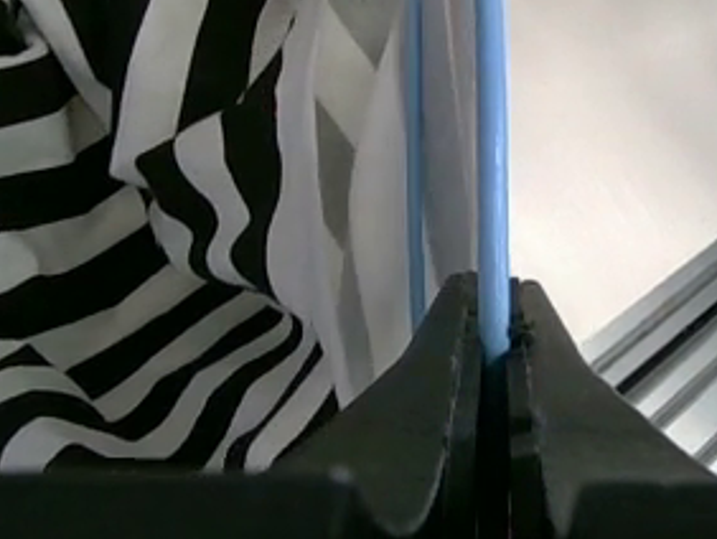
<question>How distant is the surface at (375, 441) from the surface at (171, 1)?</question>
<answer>28.1 cm</answer>
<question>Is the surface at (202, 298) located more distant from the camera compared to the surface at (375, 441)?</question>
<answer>Yes</answer>
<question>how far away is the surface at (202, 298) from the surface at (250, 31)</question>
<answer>10.5 cm</answer>
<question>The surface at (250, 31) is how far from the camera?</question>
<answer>34.8 cm</answer>
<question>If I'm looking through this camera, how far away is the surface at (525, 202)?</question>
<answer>49.0 cm</answer>
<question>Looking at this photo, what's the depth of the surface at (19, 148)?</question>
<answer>36.1 cm</answer>
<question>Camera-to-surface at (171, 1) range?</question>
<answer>33.9 cm</answer>
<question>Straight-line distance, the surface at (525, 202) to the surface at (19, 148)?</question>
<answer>23.8 cm</answer>
